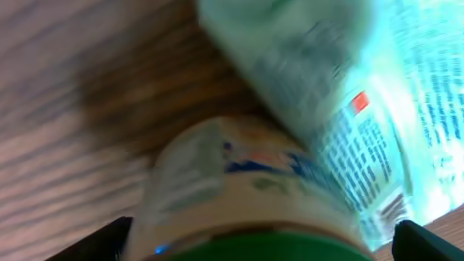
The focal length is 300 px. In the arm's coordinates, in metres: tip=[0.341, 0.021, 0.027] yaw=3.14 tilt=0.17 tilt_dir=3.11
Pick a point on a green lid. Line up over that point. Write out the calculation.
Green lid: pixel (263, 260)
Going straight down, the gripper lands at: (255, 175)
Error right in the picture ≈ -0.007 m (measured parallel to the ground, though from here the point appears right of the landing spot)
Error up in the picture ≈ 0.027 m (measured parallel to the ground, though from here the point appears below the landing spot)
Picture right, in the arm's axes = (cos(yaw), sin(yaw)) = (cos(3.14), sin(3.14)) = (-1.000, 0.002)
Picture up, in the arm's axes = (-sin(yaw), cos(yaw)) = (-0.002, -1.000)
Move = error right × picture right + error up × picture up = -0.007 × (-1.000, 0.002) + 0.027 × (-0.002, -1.000) = (0.007, -0.027) m
Target = tip + move = (0.341, 0.021) + (0.007, -0.027) = (0.348, -0.006) m
Distance to move = √(0.007² + (-0.027)²) = 0.028 m
Already lined up (within 0.02 m)? 0.028 ≥ 0.02, so no
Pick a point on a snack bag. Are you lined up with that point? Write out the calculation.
Snack bag: pixel (368, 44)
Going straight down, the gripper lands at: (255, 175)
Error right in the picture ≈ 0.037 m
Error up in the picture ≈ 0.054 m
Picture right, in the arm's axes = (cos(yaw), sin(yaw)) = (cos(3.14), sin(3.14)) = (-1.000, 0.002)
Picture up, in the arm's axes = (-sin(yaw), cos(yaw)) = (-0.002, -1.000)
Move = error right × picture right + error up × picture up = 0.037 × (-1.000, 0.002) + 0.054 × (-0.002, -1.000) = (-0.037, -0.054) m
Target = tip + move = (0.341, 0.021) + (-0.037, -0.054) = (0.304, -0.033) m
Distance to move = √((-0.037)² + (-0.054)²) = 0.065 m
Lined up (within 0.02 m)? 0.065 ≥ 0.02, so no
